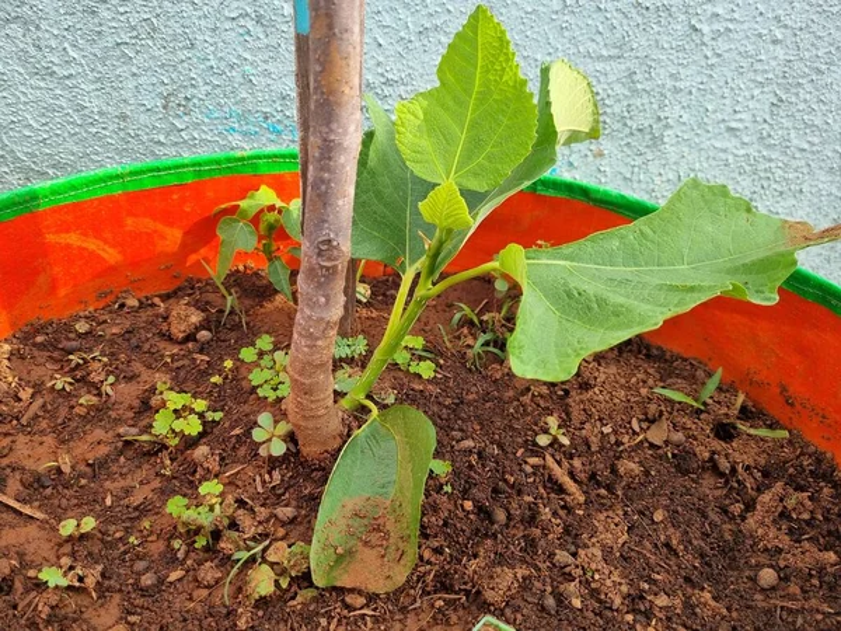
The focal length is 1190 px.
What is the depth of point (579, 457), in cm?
72.8
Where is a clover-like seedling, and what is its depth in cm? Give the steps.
Position in the image: (180, 417)
Edge pixels: (138, 436), (208, 405)
Apparent span = sqrt((208 - 138)**2 + (436 - 405)**2) = 77 px
Real span ~ 4.6 cm
Distance from the camera = focal length * real span / apparent span = 1190 * 4.6 / 77 = 71.1 cm
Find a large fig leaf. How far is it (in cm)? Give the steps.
Position in the image: (543, 143)
Edge pixels: (439, 272), (585, 76)
Apparent span = sqrt((585 - 439)**2 + (272 - 76)**2) = 244 px
Real span ~ 13.3 cm
Distance from the camera = focal length * real span / apparent span = 1190 * 13.3 / 244 = 64.9 cm
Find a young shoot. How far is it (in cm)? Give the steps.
Position in the image: (701, 394)
Edge pixels: (652, 391), (718, 386)
Apparent span = sqrt((718 - 652)**2 + (391 - 386)**2) = 66 px
Real span ~ 4.3 cm
Distance from the camera = focal length * real span / apparent span = 1190 * 4.3 / 66 = 77.5 cm
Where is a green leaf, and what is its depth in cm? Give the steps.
Position in the image: (645, 275)
Edge pixels: (510, 337), (830, 230)
Apparent span = sqrt((830 - 510)**2 + (337 - 230)**2) = 337 px
Real span ~ 17.4 cm
Distance from the camera = focal length * real span / apparent span = 1190 * 17.4 / 337 = 61.4 cm
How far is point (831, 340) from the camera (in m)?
0.719
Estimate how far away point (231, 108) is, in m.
0.982
